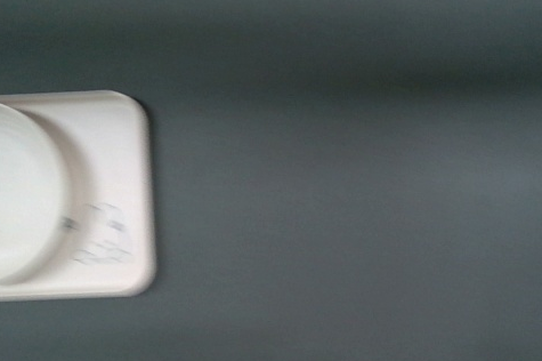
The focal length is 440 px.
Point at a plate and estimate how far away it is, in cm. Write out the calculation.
Location: (5, 207)
Edges: (14, 109), (14, 280)
Size in pixels = 280 - 109 = 171 px
True size ≈ 19.1 cm
Distance = focal length × true size / size in pixels = 440 × 19.1 / 171 = 49.1 cm
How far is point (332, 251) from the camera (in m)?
0.493
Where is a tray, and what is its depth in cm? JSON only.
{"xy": [118, 183], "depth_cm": 48.9}
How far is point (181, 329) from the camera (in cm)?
49.6
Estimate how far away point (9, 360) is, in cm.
49.8
